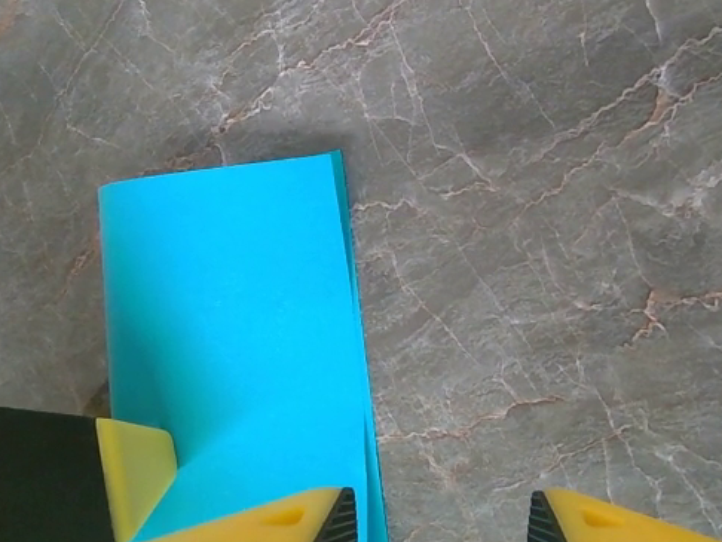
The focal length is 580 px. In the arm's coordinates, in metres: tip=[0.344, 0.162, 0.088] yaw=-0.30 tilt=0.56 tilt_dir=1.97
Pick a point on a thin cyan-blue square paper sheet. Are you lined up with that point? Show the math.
Thin cyan-blue square paper sheet: at (238, 352)
Where the gripper would land: (541, 413)
Offset right in the picture ≈ -0.098 m
Offset up in the picture ≈ 0.014 m
Picture right, in the arm's axes = (cos(yaw), sin(yaw)) = (cos(-0.30), sin(-0.30)) = (0.955, -0.296)
Picture up, in the arm's axes = (-sin(yaw), cos(yaw)) = (0.296, 0.955)
Move = offset right × picture right + offset up × picture up = -0.098 × (0.955, -0.296) + 0.014 × (0.296, 0.955) = (-0.089, 0.042) m
Goal = tip + move = (0.344, 0.162) + (-0.089, 0.042) = (0.255, 0.204) m
Distance to move = √((-0.089)² + 0.042²) = 0.098 m
Lined up (within 0.02 m)? 0.098 ≥ 0.02, so no
